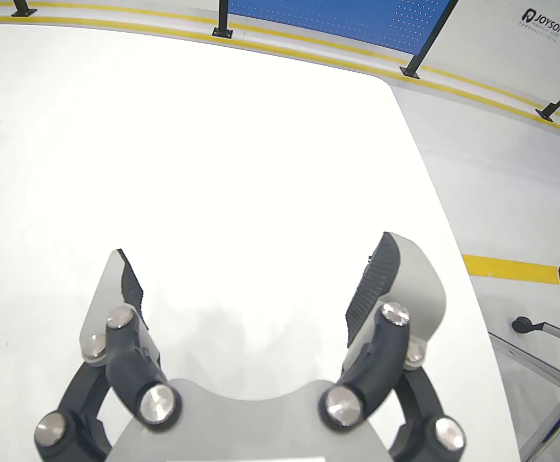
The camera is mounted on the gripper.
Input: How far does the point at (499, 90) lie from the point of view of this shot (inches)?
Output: It's 84.8 inches away.
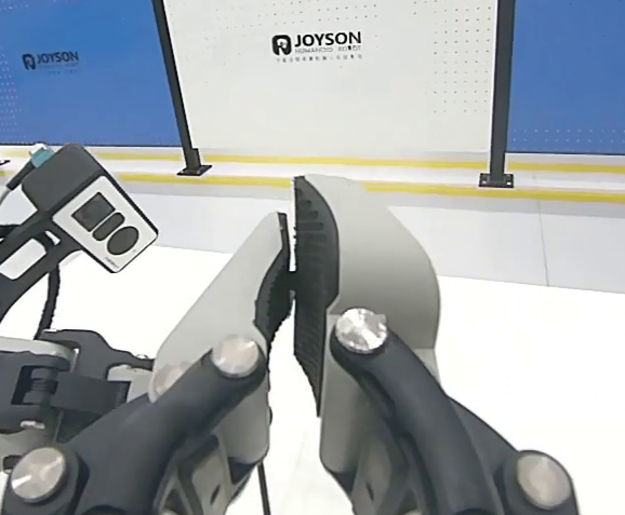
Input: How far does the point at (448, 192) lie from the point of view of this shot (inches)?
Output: It's 88.4 inches away.
